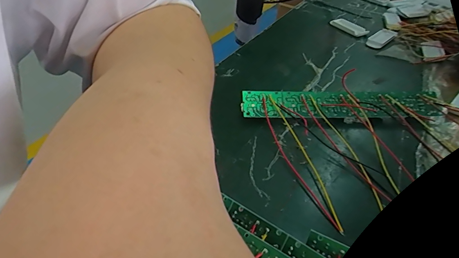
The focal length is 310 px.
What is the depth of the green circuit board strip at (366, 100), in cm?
27.6
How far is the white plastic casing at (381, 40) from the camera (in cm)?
42.1
